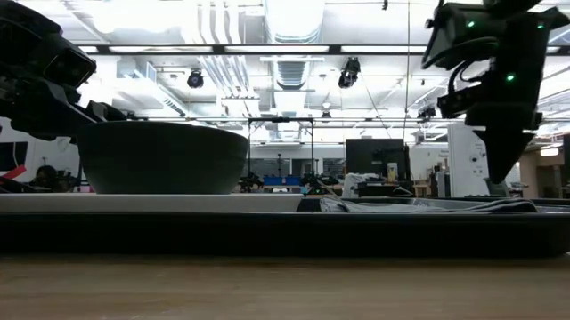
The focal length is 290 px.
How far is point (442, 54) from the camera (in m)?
0.362
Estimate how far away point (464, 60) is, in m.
0.367
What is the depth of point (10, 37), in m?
0.347
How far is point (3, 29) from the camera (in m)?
0.345
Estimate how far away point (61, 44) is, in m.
0.333
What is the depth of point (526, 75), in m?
0.349
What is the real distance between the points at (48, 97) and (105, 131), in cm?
6.2
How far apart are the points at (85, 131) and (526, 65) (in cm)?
51.2
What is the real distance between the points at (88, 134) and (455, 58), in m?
0.438
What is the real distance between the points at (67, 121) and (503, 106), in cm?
46.9
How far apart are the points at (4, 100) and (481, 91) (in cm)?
54.5
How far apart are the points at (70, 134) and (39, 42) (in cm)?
15.6
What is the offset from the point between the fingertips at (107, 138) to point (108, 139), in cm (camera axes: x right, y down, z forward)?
-0.6, 0.0, 1.2
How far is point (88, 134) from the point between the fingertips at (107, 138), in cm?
1.9
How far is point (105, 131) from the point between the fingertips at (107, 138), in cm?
2.1
